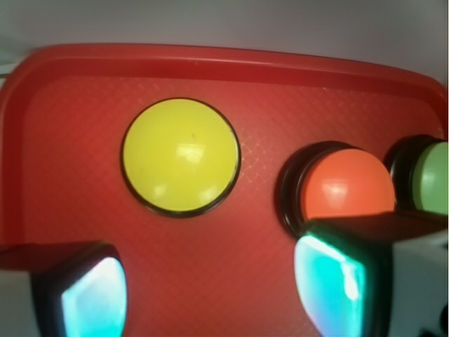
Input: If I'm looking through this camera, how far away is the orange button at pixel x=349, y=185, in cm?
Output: 15.5
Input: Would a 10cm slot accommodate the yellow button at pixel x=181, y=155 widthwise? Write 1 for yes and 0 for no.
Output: 1
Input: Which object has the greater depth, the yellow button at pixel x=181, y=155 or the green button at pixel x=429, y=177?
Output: green button
